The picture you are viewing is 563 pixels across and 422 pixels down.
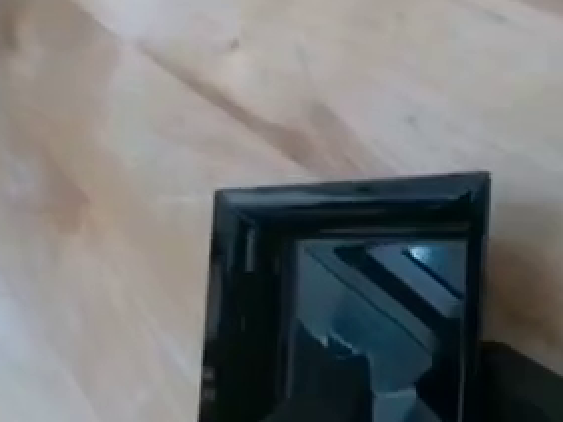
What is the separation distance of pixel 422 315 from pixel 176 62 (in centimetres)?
10.3

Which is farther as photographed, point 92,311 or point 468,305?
point 92,311

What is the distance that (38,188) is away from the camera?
220 millimetres

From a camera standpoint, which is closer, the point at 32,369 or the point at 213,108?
the point at 213,108

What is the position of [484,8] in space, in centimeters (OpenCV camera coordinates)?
(3.6, -3.5, 11.1)

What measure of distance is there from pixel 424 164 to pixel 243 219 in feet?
0.12

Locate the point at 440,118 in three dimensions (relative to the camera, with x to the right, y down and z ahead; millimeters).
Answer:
(29, -17, 115)

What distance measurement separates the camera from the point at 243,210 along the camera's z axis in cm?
12.1

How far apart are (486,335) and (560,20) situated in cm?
5.3

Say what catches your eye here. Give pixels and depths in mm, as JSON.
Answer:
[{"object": "square plate", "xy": [349, 317], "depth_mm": 113}]

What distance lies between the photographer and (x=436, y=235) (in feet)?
0.34

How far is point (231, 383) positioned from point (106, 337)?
0.08 m

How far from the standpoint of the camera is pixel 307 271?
0.12 meters

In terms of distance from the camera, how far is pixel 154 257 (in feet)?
0.56

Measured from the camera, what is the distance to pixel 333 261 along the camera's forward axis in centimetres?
11.6

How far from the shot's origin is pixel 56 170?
213 mm

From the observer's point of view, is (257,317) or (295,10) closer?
(257,317)

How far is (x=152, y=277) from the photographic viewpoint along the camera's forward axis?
0.17 meters
